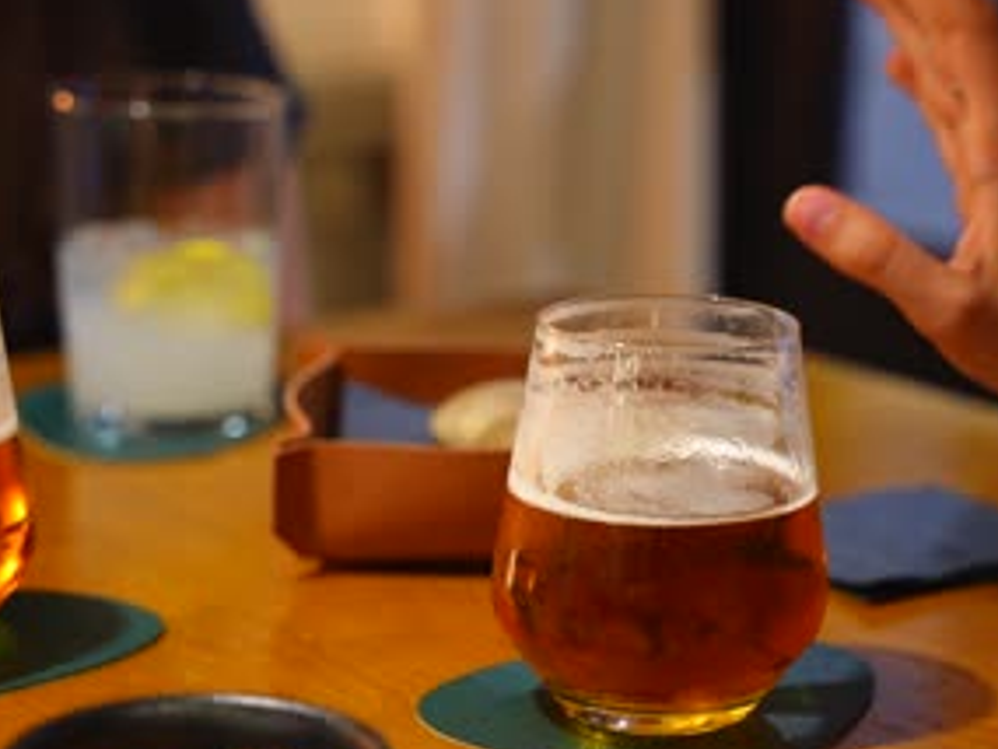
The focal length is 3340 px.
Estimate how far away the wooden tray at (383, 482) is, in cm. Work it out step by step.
Edge pixels: (274, 455), (509, 453)
True span: about 6.9 cm
Apparent span = sqrt((509 - 274)^2 + (455 - 453)^2) = 235 px
Distance = focal length * true span / apparent span = 3340 * 6.9 / 235 = 98.1 cm
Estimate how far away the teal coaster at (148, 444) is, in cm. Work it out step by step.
Edge pixels: (20, 397), (252, 437)
True span: about 8.0 cm
Apparent span = sqrt((252 - 20)^2 + (437 - 397)^2) = 235 px
Distance = focal length * true span / apparent span = 3340 * 8.0 / 235 = 113.7 cm
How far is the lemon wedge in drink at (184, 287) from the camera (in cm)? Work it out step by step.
Edge pixels: (115, 281), (275, 305)
True span: about 5.7 cm
Apparent span = sqrt((275 - 115)^2 + (305 - 281)^2) = 162 px
Distance = focal length * true span / apparent span = 3340 * 5.7 / 162 = 117.5 cm
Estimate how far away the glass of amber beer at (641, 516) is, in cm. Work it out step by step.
Edge pixels: (666, 296), (666, 737)
True span: about 11.1 cm
Apparent span = 737 - 296 = 441 px
Distance = focal length * true span / apparent span = 3340 * 11.1 / 441 = 84.1 cm
